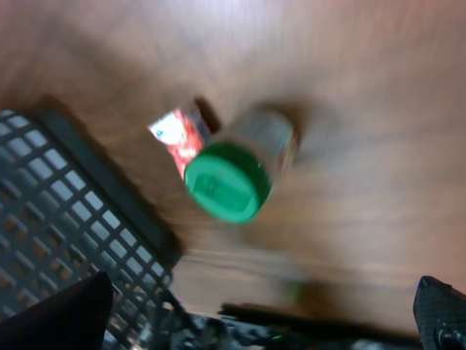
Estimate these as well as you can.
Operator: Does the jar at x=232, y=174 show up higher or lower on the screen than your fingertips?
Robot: higher
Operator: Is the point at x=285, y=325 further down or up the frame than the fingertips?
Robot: down
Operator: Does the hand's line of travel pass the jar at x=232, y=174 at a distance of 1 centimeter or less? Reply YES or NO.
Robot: NO
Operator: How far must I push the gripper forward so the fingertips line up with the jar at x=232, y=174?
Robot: 128 millimeters
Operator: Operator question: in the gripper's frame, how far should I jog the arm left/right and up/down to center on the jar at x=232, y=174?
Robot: 22 millimeters to the left, 21 millimeters down
